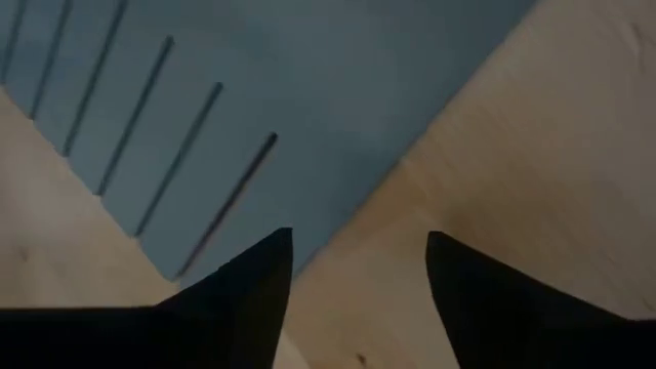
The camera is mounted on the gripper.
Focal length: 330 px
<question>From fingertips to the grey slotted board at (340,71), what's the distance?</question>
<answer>roughly 6.3 centimetres</answer>
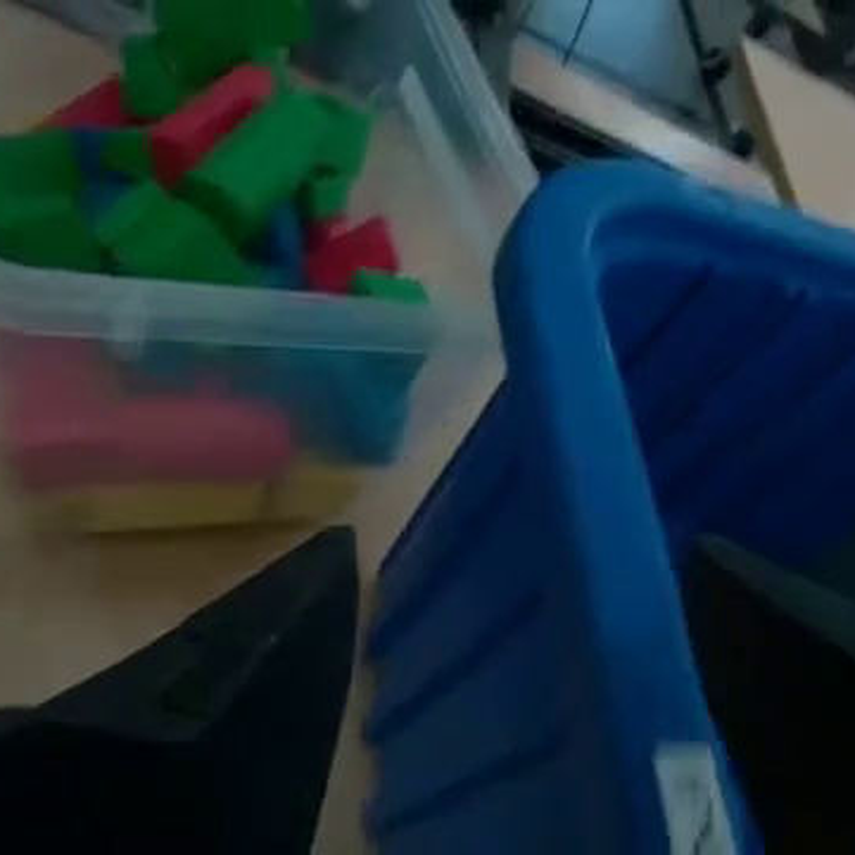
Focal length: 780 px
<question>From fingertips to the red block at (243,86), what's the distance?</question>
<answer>roughly 25.4 centimetres</answer>
